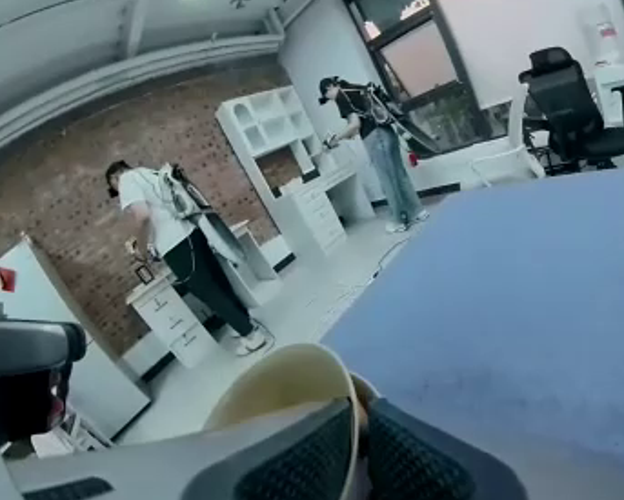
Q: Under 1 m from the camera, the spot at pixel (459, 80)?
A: no
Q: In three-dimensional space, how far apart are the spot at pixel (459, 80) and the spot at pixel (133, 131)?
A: 3.21 m
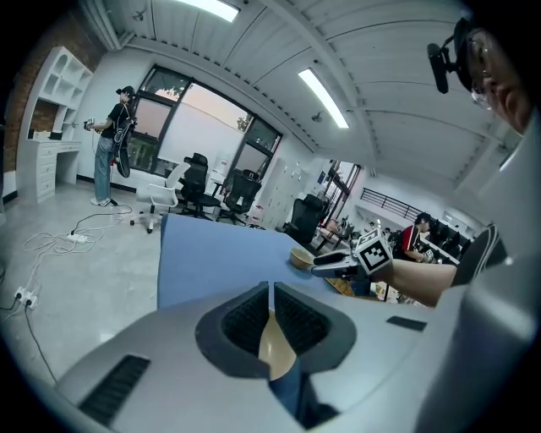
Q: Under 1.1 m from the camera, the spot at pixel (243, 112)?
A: no
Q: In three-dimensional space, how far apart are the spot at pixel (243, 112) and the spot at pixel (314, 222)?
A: 2.92 m
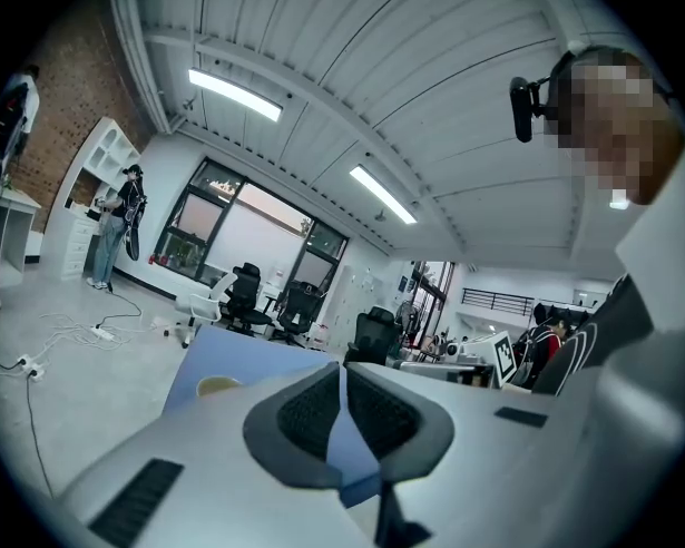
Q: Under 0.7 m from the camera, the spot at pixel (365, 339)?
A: no
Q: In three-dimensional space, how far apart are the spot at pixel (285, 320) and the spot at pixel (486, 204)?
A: 3.23 m
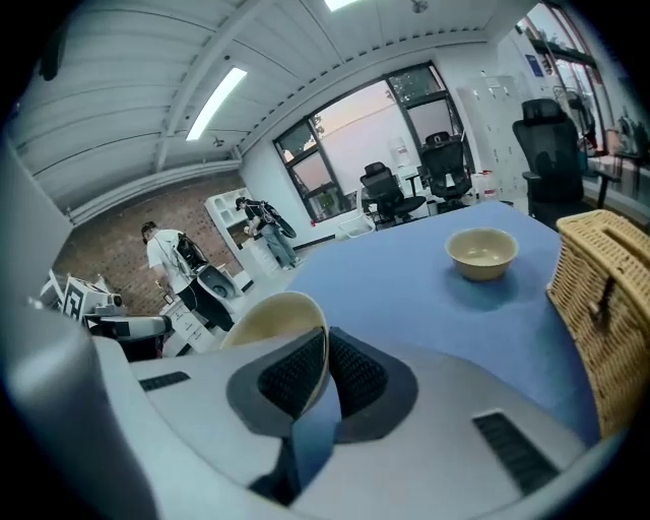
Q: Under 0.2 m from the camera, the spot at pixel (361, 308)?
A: no
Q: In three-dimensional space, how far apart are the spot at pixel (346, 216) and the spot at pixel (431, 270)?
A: 3.01 m
